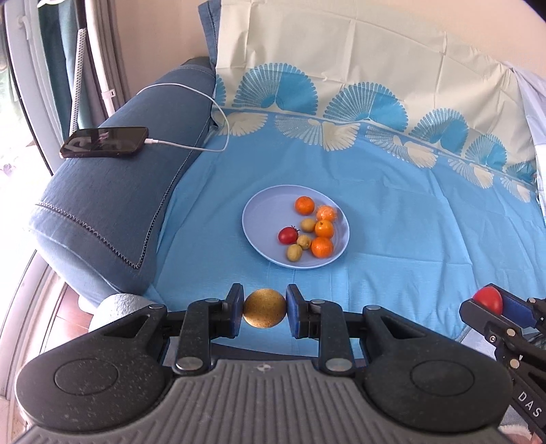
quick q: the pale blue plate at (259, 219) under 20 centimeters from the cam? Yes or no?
No
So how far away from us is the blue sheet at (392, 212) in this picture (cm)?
Estimated at 52.4 centimeters.
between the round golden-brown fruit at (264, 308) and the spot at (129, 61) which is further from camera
the spot at (129, 61)
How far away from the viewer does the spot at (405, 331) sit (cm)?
The spot at (405, 331) sits about 7.3 centimeters away.
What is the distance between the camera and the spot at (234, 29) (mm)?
It's about 570 millimeters away.
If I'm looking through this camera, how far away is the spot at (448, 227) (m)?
About 0.505 meters.
